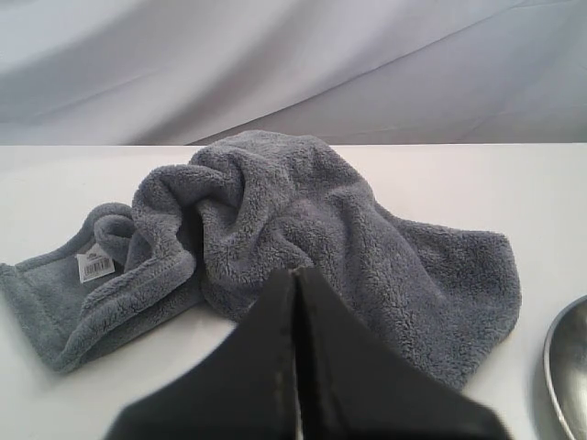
| depth reading for the spot at pixel (138, 384) | 0.322 metres |
| depth at the spot at pixel (346, 82) | 1.082 metres |
| far object the spot at pixel (379, 390) vs the spot at pixel (281, 147) | the spot at pixel (281, 147) |
| the spot at pixel (157, 240) z-depth | 0.356 metres |
| measured distance the spot at pixel (346, 82) to the spot at pixel (138, 384) | 0.896 metres |
